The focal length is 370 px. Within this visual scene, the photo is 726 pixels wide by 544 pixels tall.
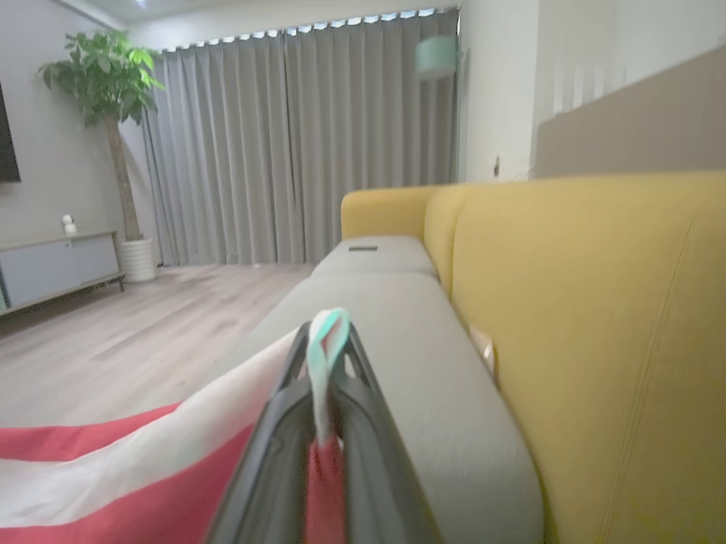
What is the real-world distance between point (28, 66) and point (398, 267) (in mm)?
2971

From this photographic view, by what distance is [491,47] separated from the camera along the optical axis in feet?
7.210

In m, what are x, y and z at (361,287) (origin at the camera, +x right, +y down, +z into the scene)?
(-0.008, 0.052, 1.244)

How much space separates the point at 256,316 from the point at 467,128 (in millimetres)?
2067

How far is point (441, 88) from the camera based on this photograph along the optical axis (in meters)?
3.428

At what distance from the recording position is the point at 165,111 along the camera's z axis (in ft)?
11.796

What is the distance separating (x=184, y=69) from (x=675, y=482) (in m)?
4.300

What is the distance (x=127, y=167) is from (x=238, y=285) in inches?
59.14

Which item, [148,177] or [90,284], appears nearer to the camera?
[90,284]

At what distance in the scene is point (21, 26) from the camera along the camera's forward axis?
2349 millimetres

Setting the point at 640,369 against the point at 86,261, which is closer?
the point at 640,369

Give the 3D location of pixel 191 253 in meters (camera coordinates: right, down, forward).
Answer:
(-1.847, -0.205, 3.869)

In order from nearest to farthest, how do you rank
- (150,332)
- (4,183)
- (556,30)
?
(556,30) → (150,332) → (4,183)

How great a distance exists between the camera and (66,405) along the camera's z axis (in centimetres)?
119.1

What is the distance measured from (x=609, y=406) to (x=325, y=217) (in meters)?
3.442

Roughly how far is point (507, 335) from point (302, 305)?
561 mm

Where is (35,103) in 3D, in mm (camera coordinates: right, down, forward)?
(-2336, -1226, 2458)

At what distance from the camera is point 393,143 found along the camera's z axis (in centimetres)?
354.2

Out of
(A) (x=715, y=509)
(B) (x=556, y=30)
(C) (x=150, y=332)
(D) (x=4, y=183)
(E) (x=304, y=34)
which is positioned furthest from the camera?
(E) (x=304, y=34)

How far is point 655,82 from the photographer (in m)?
0.855

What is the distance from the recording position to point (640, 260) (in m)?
0.388

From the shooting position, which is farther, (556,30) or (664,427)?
(556,30)

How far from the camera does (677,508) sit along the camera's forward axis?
372 millimetres
